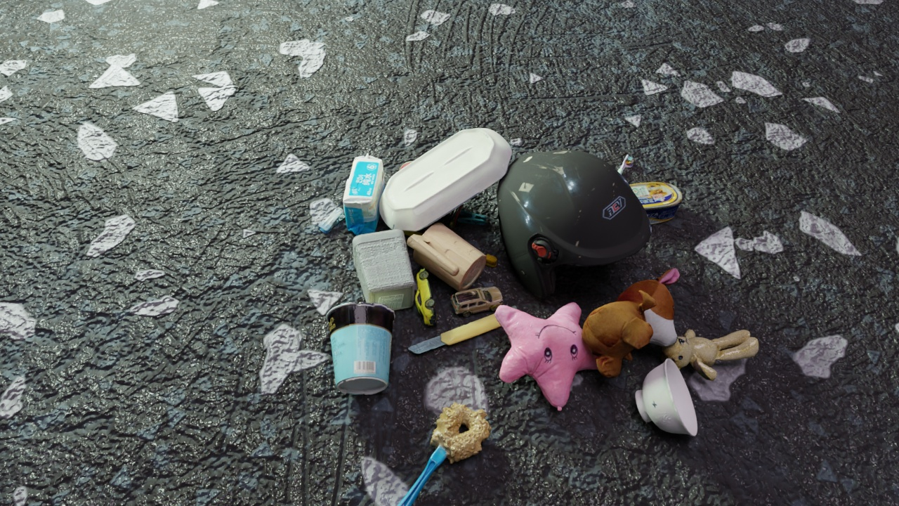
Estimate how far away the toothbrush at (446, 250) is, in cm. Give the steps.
Edge pixels: (414, 234), (476, 278)
Physical size across the view ≈ 14.2 cm
Apparent size = √((476 - 414)² + (278 - 234)²) = 76 px
Focal length ≈ 640 px
Distance from the camera = focal length × physical size / apparent size = 640 × 14.2 / 76 = 119.6 cm
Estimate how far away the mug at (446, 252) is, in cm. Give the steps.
Edge pixels: (412, 234), (476, 280)
Physical size across the view ≈ 13.6 cm
Apparent size = √((476 - 412)² + (280 - 234)²) = 79 px
Distance from the camera = focal length × physical size / apparent size = 640 × 13.6 / 79 = 110.2 cm
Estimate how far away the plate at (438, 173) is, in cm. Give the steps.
Edge pixels: (381, 218), (504, 139)
Physical size across the view ≈ 26.2 cm
Apparent size = √((504 - 381)² + (218 - 139)²) = 146 px
Distance from the camera = focal length × physical size / apparent size = 640 × 26.2 / 146 = 114.8 cm
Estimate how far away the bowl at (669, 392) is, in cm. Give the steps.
Edge pixels: (668, 358), (669, 433)
Physical size across the view ≈ 11.4 cm
Apparent size = √((669 - 668)² + (433 - 358)²) = 75 px
Distance from the camera = focal length × physical size / apparent size = 640 × 11.4 / 75 = 97.3 cm
